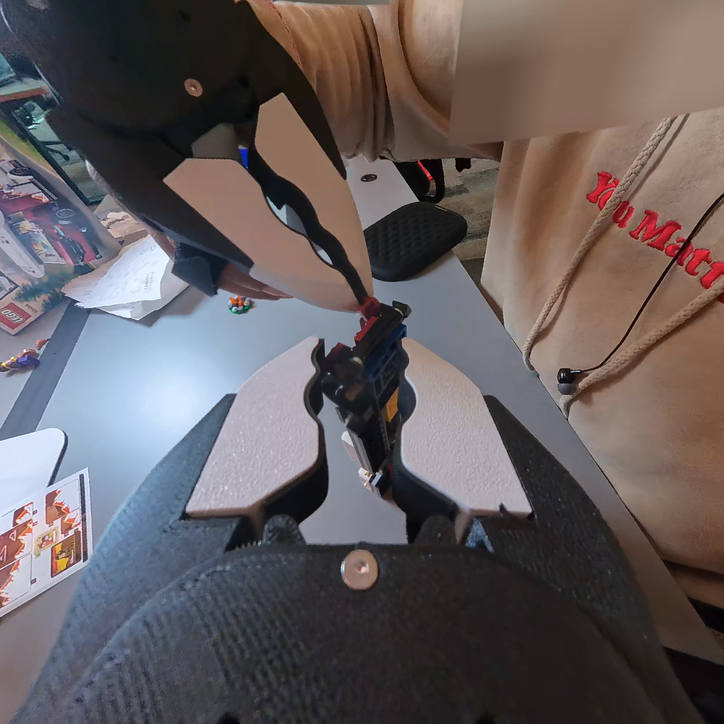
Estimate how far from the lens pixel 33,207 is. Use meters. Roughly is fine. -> 0.45 m
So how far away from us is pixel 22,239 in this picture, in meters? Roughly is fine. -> 0.45 m
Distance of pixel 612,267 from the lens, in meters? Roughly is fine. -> 0.21 m
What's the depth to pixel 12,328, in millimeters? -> 461 mm
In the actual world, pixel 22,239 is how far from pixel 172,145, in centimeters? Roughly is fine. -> 55 cm
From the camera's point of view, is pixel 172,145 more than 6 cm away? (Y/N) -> Y
